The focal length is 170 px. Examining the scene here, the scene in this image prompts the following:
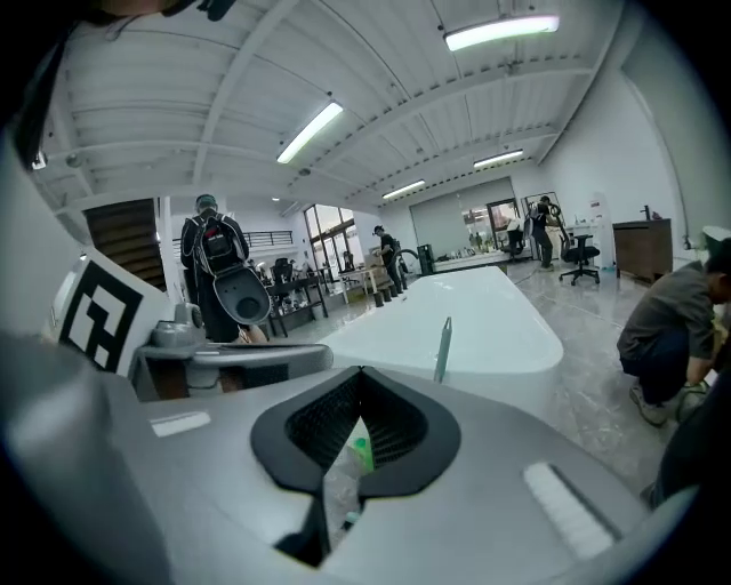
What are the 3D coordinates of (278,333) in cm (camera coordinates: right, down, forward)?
(-156.2, 76.9, 283.9)

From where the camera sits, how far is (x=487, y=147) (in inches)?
95.75

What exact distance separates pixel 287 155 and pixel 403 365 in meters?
2.691

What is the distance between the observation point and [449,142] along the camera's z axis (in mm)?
2525

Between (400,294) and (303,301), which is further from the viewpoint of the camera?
(303,301)

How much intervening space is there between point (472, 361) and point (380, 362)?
0.207 m

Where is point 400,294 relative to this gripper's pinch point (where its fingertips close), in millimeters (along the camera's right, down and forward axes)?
(248, -24, 1078)

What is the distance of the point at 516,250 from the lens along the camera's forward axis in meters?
3.580

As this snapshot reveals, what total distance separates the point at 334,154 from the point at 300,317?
9.680ft

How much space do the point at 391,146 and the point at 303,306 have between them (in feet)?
10.992

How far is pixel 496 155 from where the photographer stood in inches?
98.59

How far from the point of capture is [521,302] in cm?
48.5

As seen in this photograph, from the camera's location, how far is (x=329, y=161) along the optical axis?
246.6 cm

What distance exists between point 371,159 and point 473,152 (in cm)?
210.5

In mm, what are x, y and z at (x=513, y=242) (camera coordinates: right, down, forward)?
(3813, -1220, 3575)

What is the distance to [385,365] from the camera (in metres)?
0.393

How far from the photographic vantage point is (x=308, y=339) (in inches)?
89.64

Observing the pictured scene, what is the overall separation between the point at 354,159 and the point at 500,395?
374.7 centimetres

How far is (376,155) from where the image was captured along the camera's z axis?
2.827m

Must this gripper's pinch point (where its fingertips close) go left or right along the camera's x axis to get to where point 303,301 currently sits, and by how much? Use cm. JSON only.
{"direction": "left", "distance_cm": 118.7}

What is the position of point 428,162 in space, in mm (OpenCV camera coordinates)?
(1415, -2854, 3229)
